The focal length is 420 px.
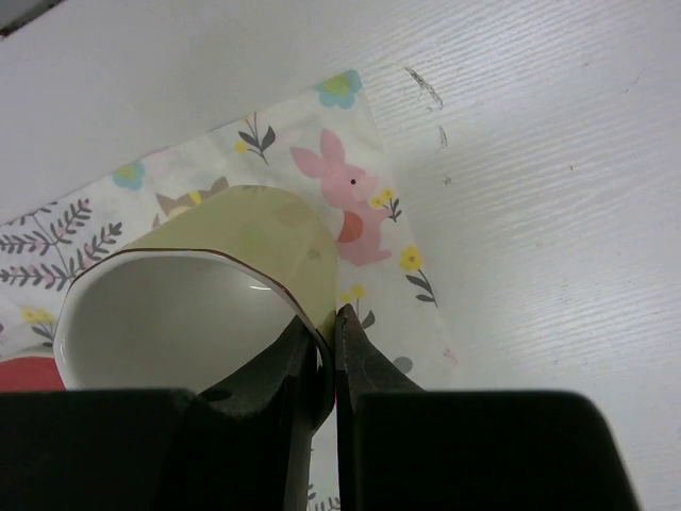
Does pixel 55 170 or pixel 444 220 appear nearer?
pixel 444 220

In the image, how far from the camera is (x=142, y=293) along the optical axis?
151mm

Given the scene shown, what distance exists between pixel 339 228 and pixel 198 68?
119 mm

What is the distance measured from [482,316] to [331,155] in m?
0.126

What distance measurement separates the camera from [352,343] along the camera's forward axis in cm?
10.4

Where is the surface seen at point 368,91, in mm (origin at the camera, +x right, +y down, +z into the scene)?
(14, -88, 221)

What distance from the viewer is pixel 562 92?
206 mm

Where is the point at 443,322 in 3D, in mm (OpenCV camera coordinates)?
(60, 37, 249)

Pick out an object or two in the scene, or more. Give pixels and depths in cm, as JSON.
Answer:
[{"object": "pale yellow-green cup", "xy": [182, 309], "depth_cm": 17.0}]

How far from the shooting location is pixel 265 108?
23.3 cm

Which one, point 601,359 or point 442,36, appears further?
point 601,359

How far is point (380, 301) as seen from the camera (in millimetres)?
252

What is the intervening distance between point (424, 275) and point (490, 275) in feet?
0.120

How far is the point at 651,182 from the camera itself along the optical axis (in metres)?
0.210

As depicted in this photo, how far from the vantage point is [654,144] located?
0.205 metres

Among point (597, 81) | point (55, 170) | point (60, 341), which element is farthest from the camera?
point (55, 170)

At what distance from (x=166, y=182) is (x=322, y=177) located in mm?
98

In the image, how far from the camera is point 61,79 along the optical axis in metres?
0.250
